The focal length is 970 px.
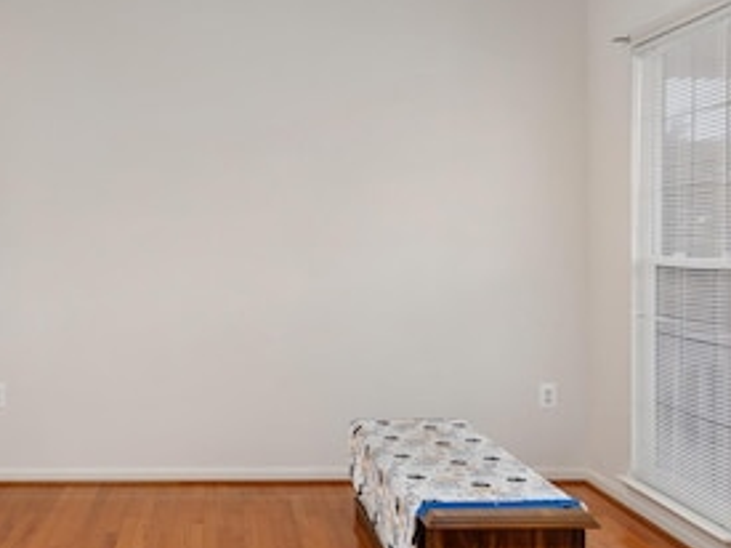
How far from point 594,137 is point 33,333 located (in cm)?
317

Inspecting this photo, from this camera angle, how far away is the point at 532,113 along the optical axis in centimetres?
539

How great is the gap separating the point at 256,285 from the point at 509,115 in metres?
1.65

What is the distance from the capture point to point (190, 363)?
5127 mm

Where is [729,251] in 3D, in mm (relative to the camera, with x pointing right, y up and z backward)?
(1441, 96, -4153)

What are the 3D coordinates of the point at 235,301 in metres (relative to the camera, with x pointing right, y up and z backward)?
(-0.71, -0.15, -5.15)

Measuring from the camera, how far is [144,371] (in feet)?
16.7

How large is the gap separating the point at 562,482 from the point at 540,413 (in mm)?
377

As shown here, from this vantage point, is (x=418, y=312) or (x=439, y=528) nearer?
(x=439, y=528)

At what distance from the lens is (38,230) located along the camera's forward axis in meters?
4.99

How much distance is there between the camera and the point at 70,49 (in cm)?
499

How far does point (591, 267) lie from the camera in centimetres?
539

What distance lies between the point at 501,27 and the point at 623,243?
4.39ft

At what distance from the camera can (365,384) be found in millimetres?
5278

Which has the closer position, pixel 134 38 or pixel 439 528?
pixel 439 528

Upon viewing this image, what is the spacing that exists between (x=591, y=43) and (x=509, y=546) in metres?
3.13

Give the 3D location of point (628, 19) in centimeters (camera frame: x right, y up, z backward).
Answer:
(126, 124, -491)

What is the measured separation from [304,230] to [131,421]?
1.39 m

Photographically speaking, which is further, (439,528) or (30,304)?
(30,304)

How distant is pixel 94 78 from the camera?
5.02 meters

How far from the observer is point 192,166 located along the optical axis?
5.10 m
